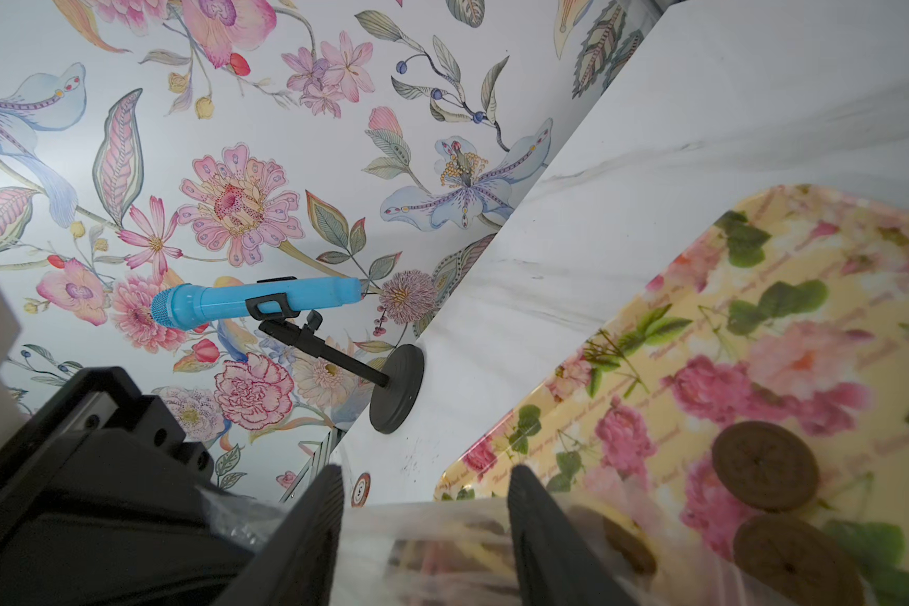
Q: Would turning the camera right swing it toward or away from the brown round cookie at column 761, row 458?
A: toward
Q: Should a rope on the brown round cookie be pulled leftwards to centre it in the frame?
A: yes
